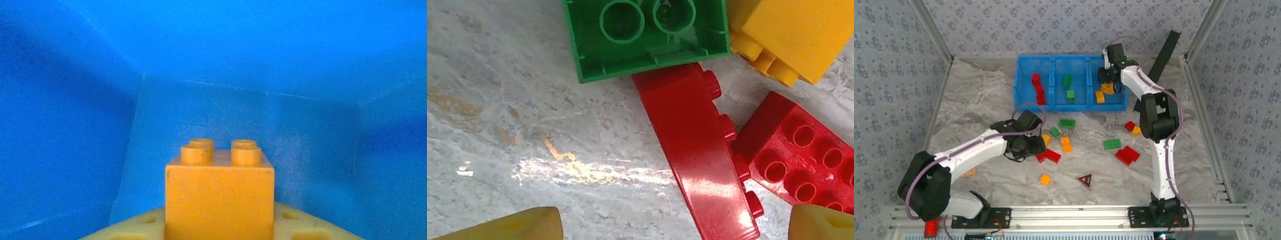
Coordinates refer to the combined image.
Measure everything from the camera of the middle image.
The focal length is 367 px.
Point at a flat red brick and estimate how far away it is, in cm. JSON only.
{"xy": [814, 167], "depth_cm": 13.7}
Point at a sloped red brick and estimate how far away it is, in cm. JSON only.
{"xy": [697, 158], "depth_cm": 11.3}
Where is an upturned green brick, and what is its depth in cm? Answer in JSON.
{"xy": [643, 16], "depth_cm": 10.9}
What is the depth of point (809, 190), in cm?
13.7
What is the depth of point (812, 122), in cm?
13.3
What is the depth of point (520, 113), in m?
0.130
